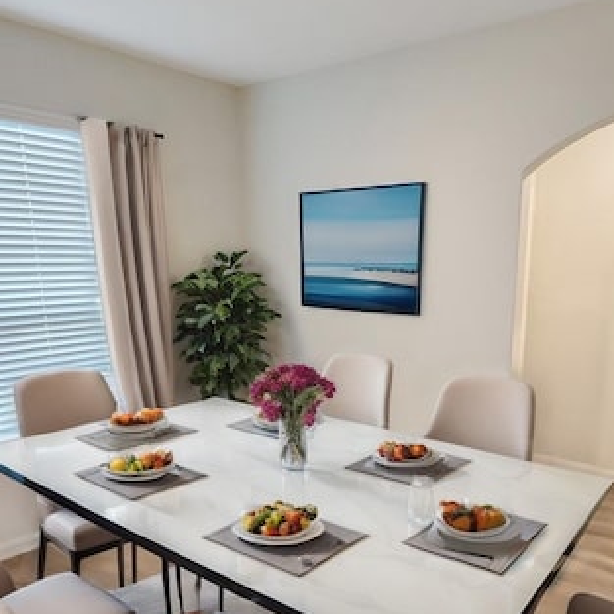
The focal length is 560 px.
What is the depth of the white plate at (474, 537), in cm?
137.4
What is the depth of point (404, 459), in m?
1.912
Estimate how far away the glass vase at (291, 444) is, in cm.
187.7
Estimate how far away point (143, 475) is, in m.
1.728
